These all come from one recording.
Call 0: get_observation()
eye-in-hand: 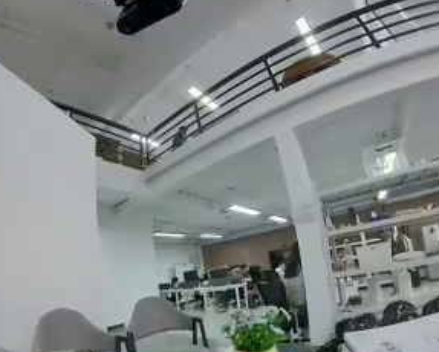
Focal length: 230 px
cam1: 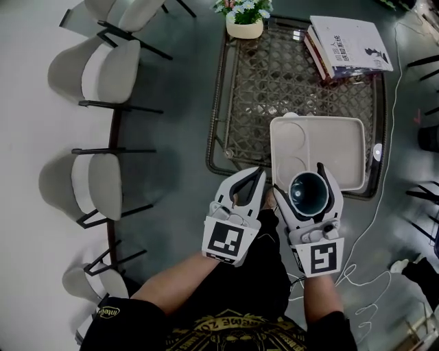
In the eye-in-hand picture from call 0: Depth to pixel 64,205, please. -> 1.23 metres
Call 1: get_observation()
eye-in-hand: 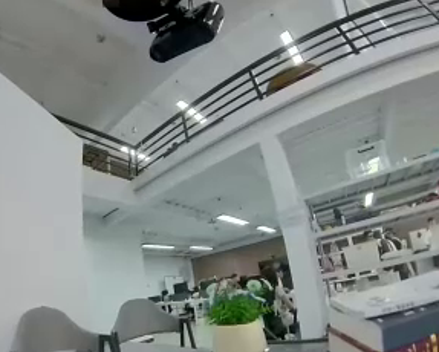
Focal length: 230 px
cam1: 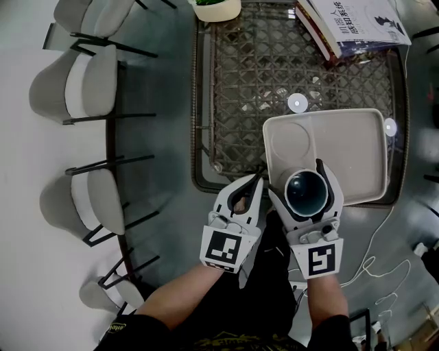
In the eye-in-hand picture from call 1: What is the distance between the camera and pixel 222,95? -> 3.77 metres
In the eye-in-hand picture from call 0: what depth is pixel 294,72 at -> 3.16 metres
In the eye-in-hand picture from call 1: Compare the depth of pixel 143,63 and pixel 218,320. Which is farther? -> pixel 143,63
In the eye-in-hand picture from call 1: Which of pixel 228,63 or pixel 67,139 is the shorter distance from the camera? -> pixel 67,139
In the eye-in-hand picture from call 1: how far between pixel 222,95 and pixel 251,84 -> 0.48 metres
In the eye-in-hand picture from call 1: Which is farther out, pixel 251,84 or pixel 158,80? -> pixel 158,80
